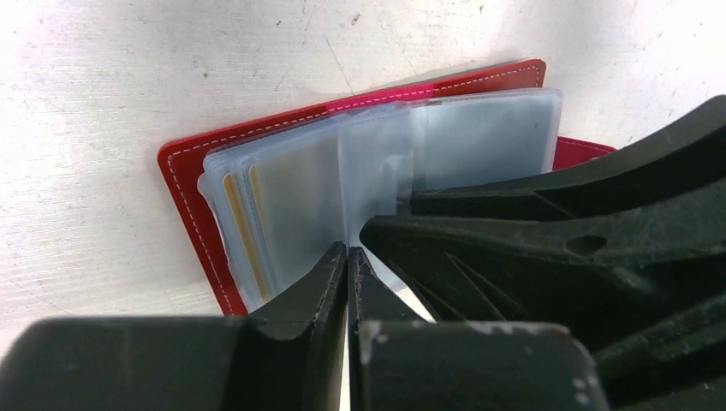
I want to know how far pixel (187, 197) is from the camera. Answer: about 12.7 cm
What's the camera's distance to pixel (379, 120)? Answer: about 14.1 cm
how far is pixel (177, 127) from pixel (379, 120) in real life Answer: about 7.0 cm
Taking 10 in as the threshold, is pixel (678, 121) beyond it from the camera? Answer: no
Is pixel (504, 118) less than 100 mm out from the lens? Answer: no
